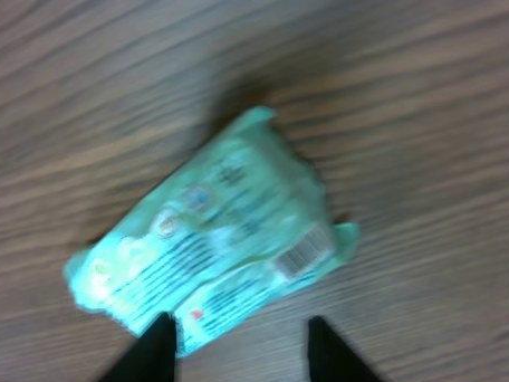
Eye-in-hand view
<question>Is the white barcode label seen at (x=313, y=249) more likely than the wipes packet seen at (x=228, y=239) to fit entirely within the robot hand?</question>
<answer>Yes.</answer>
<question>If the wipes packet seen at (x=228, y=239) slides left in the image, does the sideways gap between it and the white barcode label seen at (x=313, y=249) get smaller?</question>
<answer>No.</answer>
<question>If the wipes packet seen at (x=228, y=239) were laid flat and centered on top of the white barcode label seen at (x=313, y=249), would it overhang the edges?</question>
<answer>Yes.</answer>
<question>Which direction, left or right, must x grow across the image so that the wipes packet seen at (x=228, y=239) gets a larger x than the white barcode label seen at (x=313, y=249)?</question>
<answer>Left.</answer>
